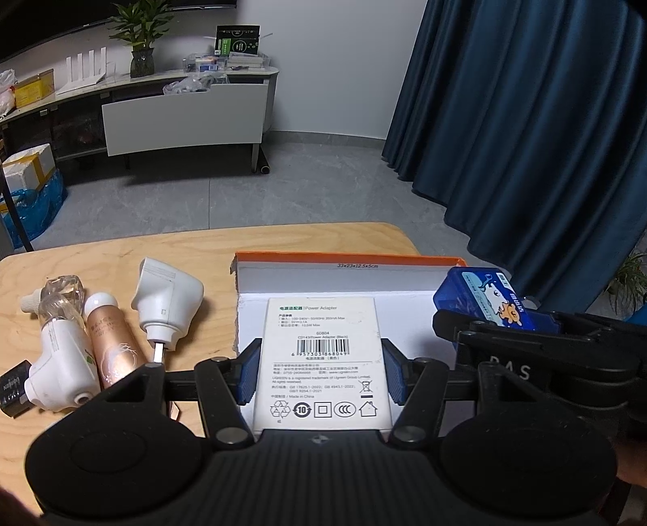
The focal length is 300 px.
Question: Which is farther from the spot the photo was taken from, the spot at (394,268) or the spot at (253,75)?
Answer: the spot at (253,75)

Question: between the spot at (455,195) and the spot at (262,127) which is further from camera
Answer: the spot at (455,195)

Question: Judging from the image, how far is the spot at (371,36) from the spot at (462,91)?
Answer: 22.7 in

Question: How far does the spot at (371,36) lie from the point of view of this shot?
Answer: 45.2 in

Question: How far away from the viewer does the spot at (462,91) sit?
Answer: 39.0 in

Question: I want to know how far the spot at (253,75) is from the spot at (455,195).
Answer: 37.5 in

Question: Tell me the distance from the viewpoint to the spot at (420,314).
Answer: 11.6 in

